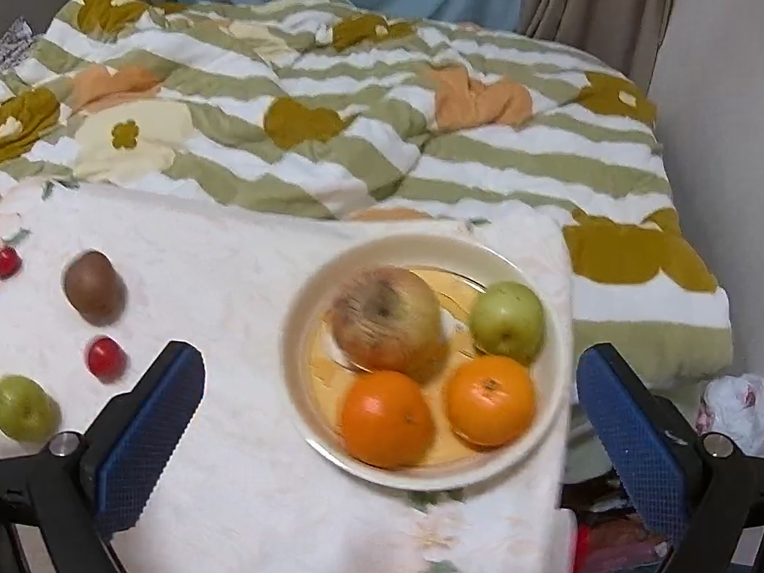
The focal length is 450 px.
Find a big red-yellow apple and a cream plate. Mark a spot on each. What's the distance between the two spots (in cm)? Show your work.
Big red-yellow apple: at (387, 319), depth ≈ 26.9 cm
Cream plate: at (300, 369), depth ≈ 29.6 cm
Gap in the image plane ≈ 7.4 cm
Depth gap = 29.6 − 26.9 = 2.7 cm
Straight-line distance = √(gap in the image plane² + depth gap²) = √(7.4² + 2.7²) = 7.9 cm
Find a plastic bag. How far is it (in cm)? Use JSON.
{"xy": [730, 403], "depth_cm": 51.4}
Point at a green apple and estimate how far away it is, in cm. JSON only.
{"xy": [509, 319], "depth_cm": 28.5}
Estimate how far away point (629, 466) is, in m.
0.07
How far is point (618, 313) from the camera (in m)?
0.47
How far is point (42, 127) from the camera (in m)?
0.86
